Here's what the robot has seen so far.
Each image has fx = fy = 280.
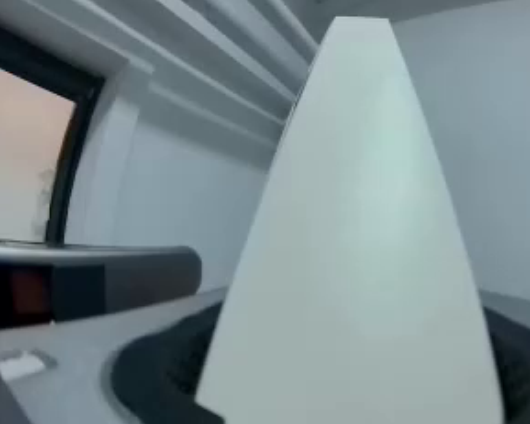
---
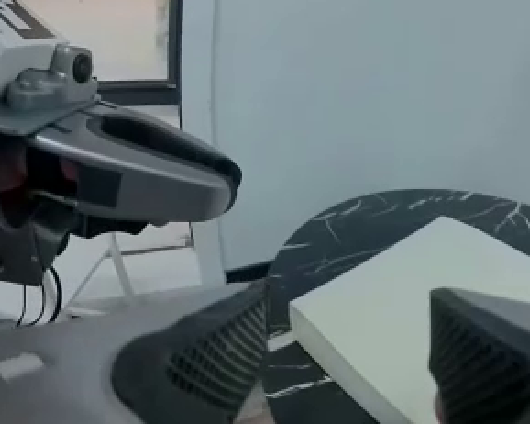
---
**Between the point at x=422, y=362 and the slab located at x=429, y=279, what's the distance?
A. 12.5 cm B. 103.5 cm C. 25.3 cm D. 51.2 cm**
A

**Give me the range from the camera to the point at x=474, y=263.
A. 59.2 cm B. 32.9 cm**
B

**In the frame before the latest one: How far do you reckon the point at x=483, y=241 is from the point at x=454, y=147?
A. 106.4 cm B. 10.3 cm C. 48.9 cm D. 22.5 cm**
C

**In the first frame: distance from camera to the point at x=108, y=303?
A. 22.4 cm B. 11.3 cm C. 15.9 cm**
B

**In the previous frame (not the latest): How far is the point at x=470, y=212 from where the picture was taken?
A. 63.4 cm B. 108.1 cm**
B

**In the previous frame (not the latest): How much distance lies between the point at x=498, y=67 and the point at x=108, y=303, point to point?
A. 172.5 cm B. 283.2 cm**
A

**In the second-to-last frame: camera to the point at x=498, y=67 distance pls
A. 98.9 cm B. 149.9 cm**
A

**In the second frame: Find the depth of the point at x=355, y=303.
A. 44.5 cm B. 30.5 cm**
B

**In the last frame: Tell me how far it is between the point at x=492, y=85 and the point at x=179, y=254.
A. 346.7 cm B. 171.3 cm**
B

